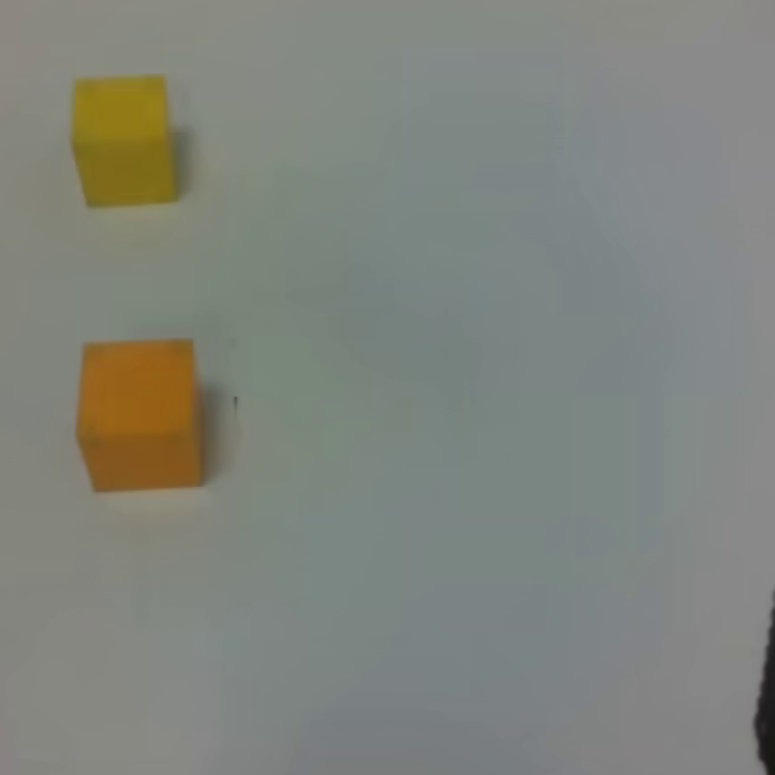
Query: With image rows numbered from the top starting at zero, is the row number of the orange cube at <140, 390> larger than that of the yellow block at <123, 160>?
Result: yes
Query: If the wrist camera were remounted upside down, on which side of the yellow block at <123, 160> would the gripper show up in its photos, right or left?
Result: left
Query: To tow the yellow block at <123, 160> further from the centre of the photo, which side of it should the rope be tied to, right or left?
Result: left
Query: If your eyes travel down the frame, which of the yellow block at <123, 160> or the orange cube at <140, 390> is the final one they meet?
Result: the orange cube
